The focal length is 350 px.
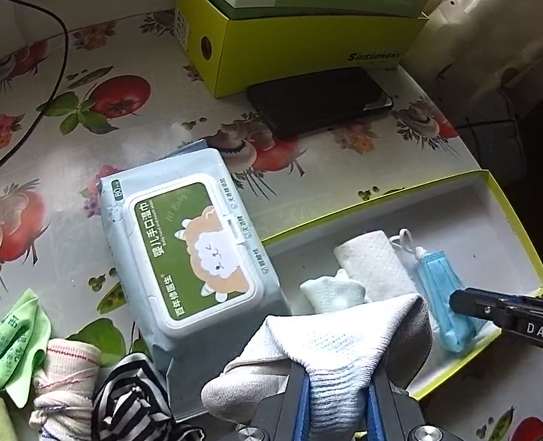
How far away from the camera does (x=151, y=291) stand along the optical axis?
0.188 meters

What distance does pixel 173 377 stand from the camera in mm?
187

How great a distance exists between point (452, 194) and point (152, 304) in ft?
1.061

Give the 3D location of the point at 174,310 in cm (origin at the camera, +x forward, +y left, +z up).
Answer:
(18.4, 5.5, -4.7)

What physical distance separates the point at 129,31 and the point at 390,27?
0.325 metres

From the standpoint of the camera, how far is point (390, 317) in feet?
0.371

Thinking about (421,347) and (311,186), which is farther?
(311,186)

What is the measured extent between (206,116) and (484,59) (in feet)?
1.390

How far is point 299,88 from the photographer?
1.223 ft

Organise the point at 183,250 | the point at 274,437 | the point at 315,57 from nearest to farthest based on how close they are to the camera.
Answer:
1. the point at 274,437
2. the point at 183,250
3. the point at 315,57

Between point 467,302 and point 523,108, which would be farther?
point 523,108

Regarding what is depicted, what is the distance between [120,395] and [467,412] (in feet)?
0.942

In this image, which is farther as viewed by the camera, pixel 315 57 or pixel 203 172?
pixel 315 57

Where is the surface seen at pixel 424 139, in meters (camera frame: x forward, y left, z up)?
(0.394, -0.181, 0.104)

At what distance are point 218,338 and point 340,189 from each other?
0.192 meters

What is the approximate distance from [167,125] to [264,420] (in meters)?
0.302

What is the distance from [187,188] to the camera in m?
0.224

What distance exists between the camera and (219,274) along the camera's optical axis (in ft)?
0.650

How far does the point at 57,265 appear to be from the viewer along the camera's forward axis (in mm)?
245

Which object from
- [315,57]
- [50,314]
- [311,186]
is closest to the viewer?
[50,314]

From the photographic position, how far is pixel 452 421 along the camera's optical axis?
0.239m

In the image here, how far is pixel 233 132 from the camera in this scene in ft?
1.108

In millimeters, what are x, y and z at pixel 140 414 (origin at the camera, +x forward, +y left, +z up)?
(186, 88, -115)
